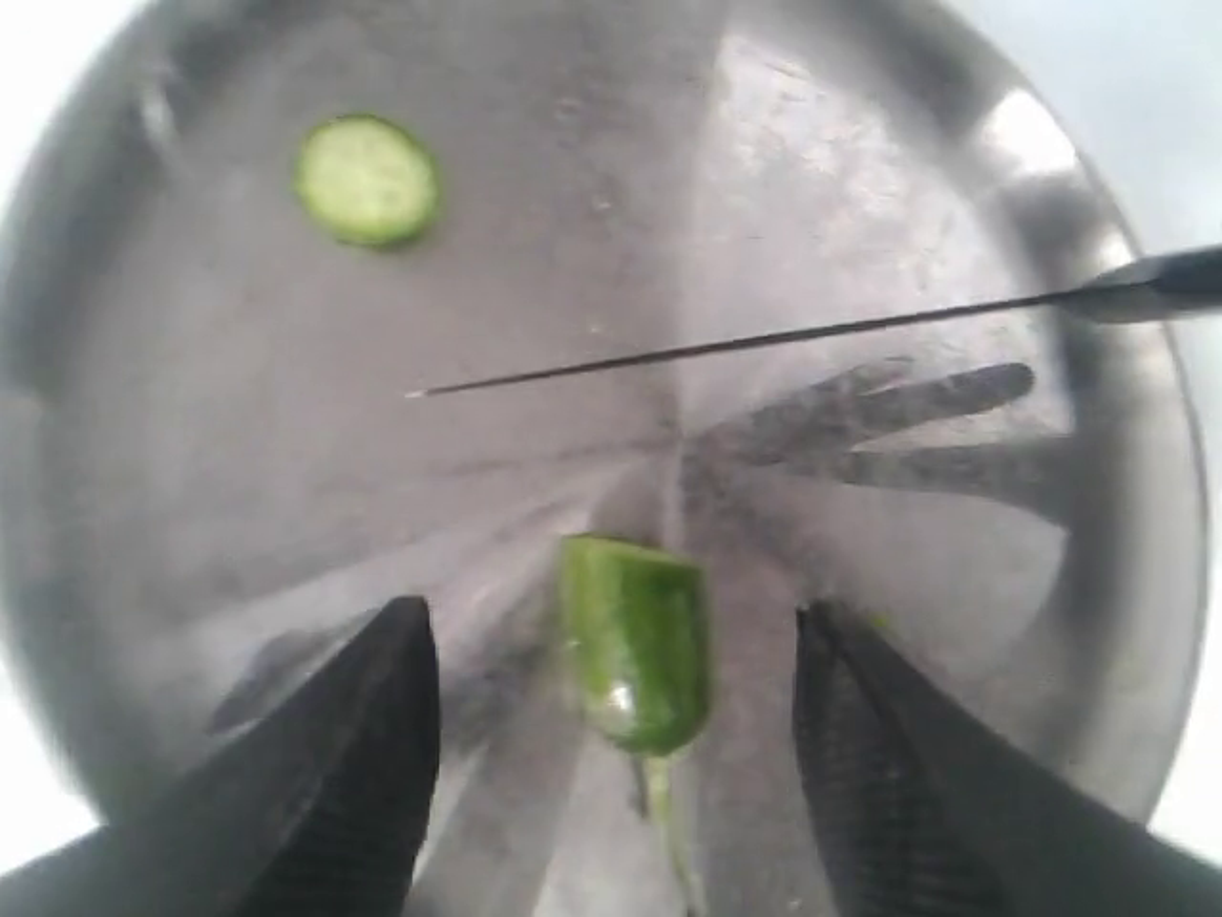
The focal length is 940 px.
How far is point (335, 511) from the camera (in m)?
0.181
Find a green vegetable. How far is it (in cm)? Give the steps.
Location: (367, 180)
Opposite edges: (294, 180), (438, 180)
Size in pixels = 438 - 294 = 144 px
True size ≈ 2.8 cm
Distance from the camera = focal length × true size / size in pixels = 940 × 2.8 / 144 = 18.3 cm
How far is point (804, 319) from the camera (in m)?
0.218
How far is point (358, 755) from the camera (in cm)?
8.5
